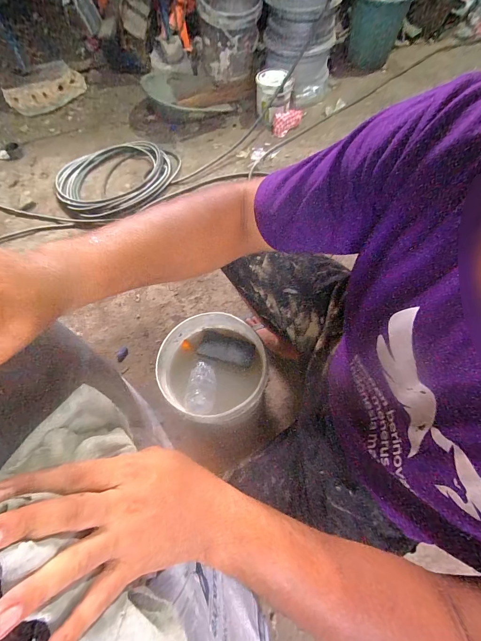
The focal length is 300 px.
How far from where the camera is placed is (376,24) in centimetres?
160.8

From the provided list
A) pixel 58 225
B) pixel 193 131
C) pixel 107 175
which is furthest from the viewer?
pixel 193 131

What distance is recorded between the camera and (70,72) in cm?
165.6

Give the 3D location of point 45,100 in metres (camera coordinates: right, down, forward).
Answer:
(-1.019, -1.152, 1.584)

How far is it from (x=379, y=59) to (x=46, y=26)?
184.3 cm

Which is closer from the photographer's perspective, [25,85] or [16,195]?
[16,195]

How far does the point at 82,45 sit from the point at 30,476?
2.403 m

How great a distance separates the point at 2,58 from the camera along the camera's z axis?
67.41 inches

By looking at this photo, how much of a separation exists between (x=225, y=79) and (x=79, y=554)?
208.7cm

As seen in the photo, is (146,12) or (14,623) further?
(146,12)

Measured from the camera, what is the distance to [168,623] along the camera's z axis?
24.3cm

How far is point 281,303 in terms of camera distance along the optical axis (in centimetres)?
56.6

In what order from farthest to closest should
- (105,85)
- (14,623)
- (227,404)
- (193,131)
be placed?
(105,85) → (193,131) → (227,404) → (14,623)

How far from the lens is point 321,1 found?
4.592 feet

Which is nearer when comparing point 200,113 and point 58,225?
point 58,225

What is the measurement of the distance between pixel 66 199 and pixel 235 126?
3.021ft

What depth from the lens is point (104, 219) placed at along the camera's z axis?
4.181ft

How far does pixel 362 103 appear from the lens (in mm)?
1605

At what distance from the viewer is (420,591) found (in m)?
0.261

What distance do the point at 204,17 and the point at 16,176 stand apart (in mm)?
1186

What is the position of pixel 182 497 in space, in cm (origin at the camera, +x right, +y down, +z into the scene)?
(-4.8, 14.6, 25.0)

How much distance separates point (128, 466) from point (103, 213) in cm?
127.4

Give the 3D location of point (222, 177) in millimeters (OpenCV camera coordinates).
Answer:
(-79, -643, 1358)
